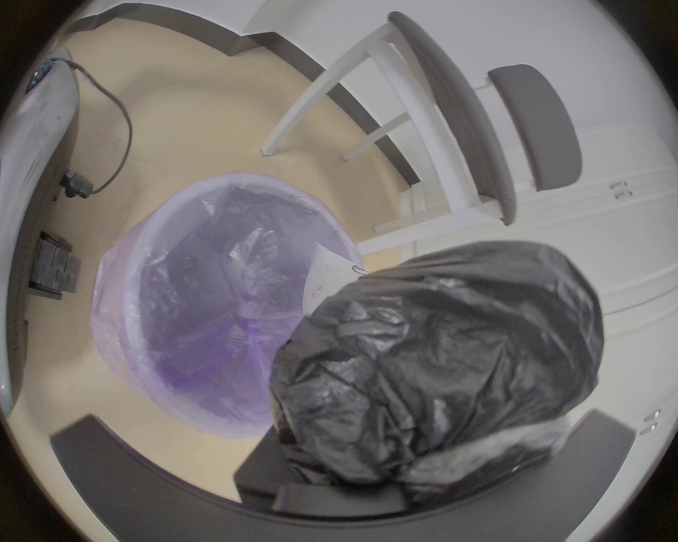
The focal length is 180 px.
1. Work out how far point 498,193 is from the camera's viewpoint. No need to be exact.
around 17 cm
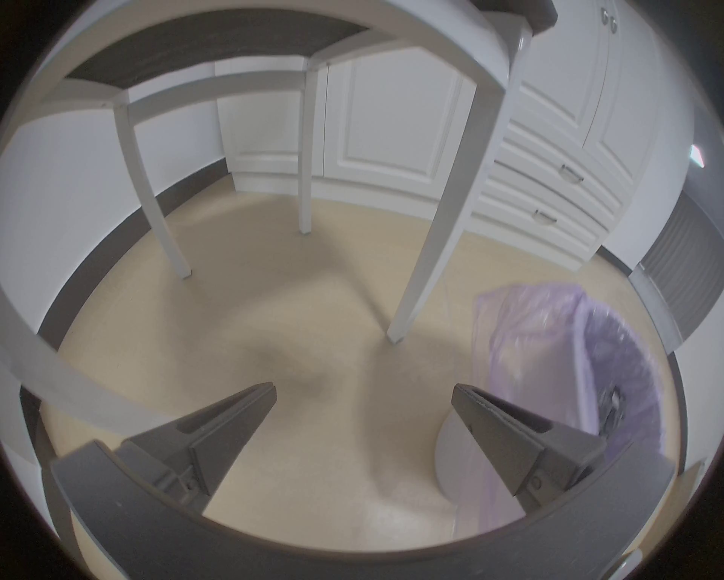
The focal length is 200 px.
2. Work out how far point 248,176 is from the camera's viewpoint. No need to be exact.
around 62 cm
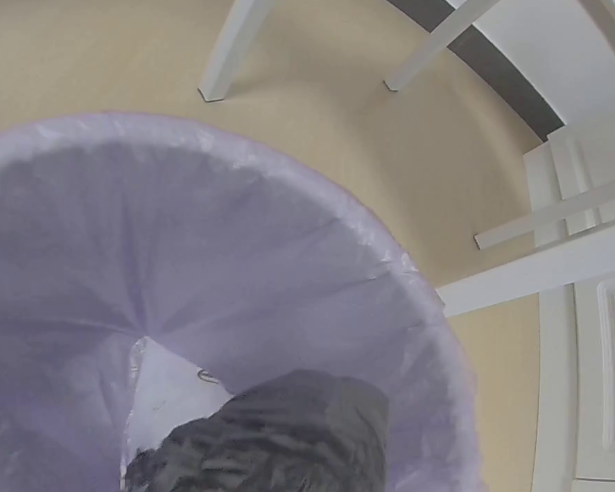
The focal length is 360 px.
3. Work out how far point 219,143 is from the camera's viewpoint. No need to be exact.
around 11 cm
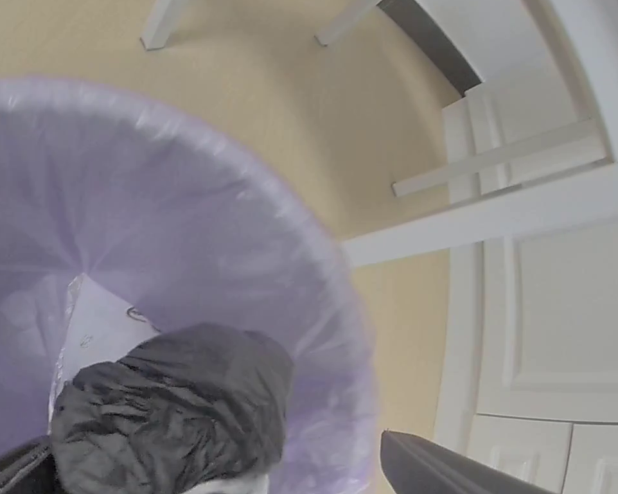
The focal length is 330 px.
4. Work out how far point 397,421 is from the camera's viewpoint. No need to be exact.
around 54 cm
